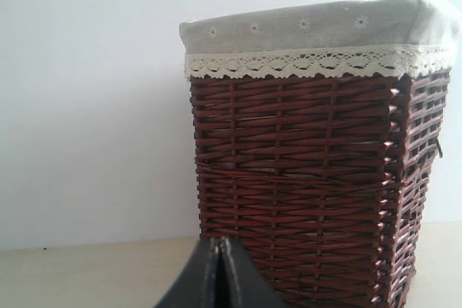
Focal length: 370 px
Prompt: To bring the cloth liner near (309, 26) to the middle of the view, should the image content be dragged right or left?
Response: Left

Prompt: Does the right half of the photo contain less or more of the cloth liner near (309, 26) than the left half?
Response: More

